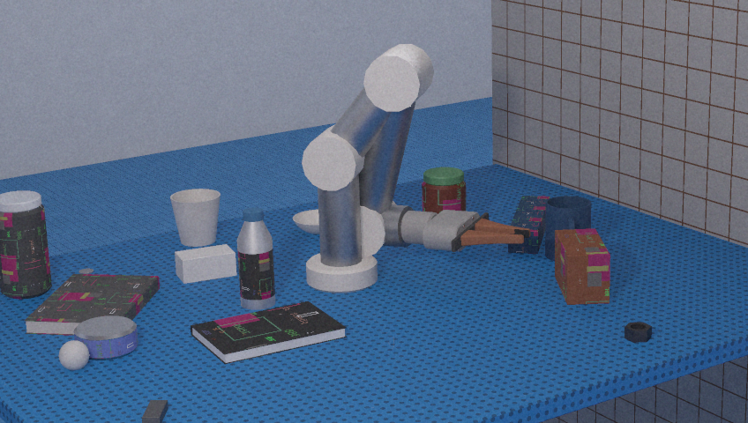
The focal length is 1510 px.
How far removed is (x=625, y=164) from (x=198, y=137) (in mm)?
3366

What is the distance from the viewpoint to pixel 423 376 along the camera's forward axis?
194.9 cm

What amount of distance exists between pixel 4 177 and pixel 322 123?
1309 mm

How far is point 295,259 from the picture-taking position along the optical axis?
7.933 feet

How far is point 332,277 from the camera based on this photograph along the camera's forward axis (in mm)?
2251

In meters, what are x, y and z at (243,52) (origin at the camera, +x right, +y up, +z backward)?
(-0.504, 0.612, -5.800)

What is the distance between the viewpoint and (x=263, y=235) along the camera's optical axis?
2181 millimetres

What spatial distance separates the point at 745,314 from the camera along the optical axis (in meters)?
2.127

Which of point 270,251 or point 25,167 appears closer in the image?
point 270,251

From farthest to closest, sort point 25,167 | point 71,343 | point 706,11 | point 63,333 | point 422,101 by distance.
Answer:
point 422,101, point 25,167, point 706,11, point 63,333, point 71,343

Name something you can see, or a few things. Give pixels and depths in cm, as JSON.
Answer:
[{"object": "box", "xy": [205, 263], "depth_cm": 232.6}, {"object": "book", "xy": [91, 301], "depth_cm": 219.8}]

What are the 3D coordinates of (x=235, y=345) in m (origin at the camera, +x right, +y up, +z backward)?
(-0.186, -0.181, -2.032)

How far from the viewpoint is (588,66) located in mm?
2652

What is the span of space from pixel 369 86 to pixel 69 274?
59.3 centimetres

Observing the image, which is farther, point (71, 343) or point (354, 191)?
point (354, 191)

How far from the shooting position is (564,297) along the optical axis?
87.02 inches

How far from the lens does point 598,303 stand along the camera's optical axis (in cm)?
218.4

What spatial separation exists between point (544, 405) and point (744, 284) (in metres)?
0.522
